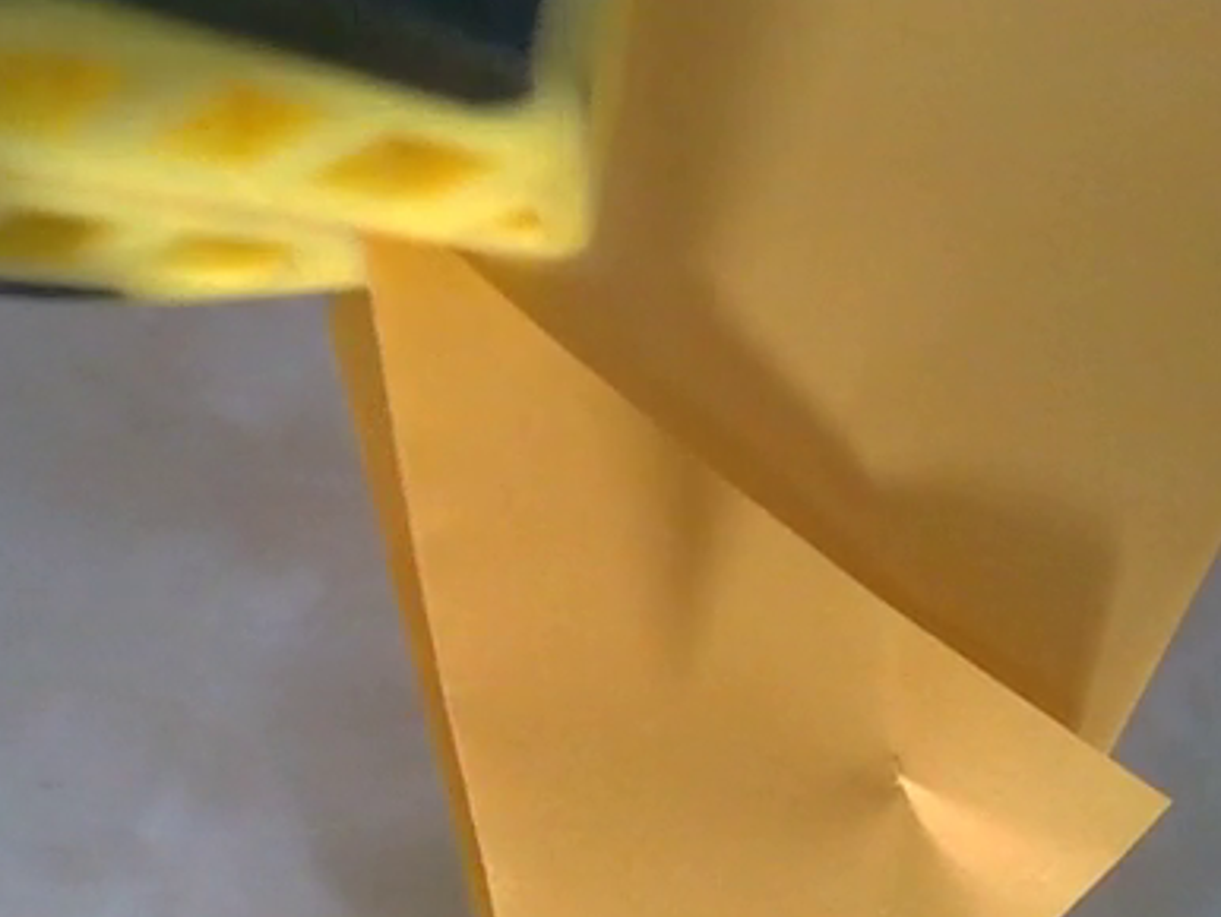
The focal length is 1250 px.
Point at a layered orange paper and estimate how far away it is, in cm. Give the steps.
Location: (811, 507)
Endpoints: (340, 321), (1148, 669)
Apparent size = √((1148 - 340)² + (669 - 321)²) = 880 px
True size ≈ 9.6 cm
Depth = focal length · true size / apparent size = 1250 · 9.6 / 880 = 13.6 cm
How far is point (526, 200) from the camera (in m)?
0.079
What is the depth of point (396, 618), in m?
0.138
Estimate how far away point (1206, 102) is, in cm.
13.9
